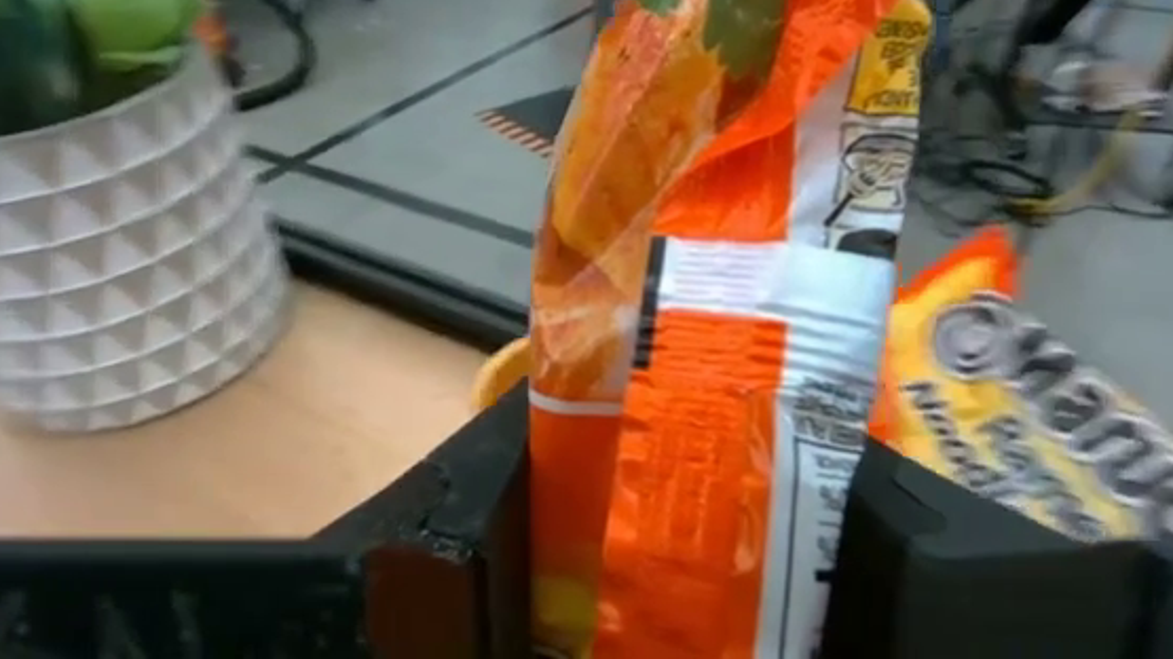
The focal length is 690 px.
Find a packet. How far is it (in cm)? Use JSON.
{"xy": [736, 142], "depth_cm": 7.2}
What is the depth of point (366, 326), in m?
0.319
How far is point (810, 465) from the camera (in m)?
0.065
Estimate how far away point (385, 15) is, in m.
3.475
